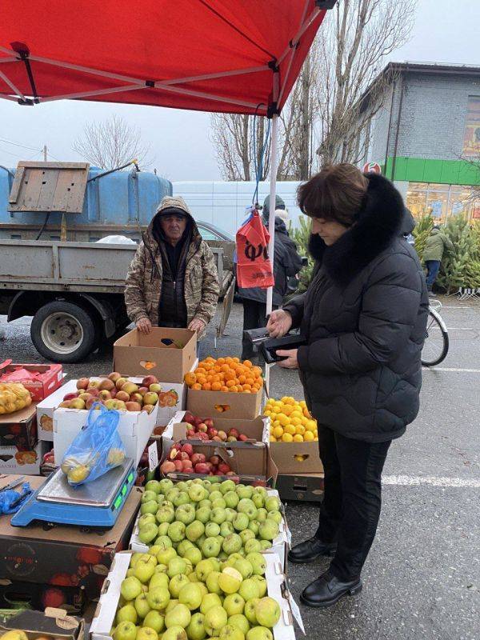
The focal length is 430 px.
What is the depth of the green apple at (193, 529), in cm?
181.8
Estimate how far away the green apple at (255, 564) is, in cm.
166.5
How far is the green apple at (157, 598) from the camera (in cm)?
149.7
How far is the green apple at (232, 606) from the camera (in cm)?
149.4
